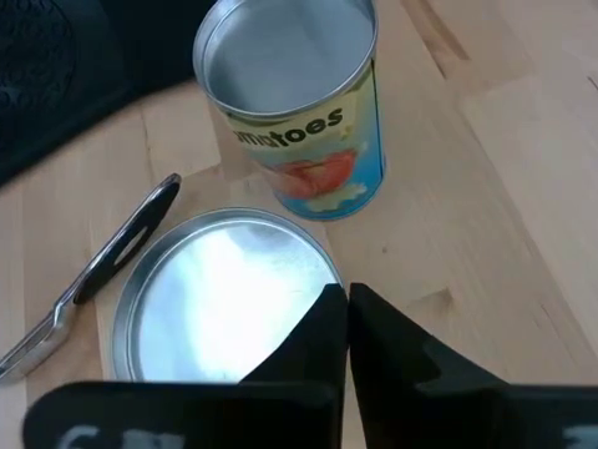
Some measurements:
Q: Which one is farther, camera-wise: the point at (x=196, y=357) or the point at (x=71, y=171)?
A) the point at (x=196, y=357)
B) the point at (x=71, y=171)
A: B) the point at (x=71, y=171)
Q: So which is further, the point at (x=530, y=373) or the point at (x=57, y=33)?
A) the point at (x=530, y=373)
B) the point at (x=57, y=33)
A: B) the point at (x=57, y=33)
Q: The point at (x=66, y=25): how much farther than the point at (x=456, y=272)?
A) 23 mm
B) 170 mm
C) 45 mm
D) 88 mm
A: D) 88 mm
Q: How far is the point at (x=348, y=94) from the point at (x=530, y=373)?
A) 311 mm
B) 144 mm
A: B) 144 mm
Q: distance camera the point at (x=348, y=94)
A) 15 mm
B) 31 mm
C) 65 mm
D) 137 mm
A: D) 137 mm
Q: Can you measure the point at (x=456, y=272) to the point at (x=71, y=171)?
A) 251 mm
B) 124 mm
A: A) 251 mm
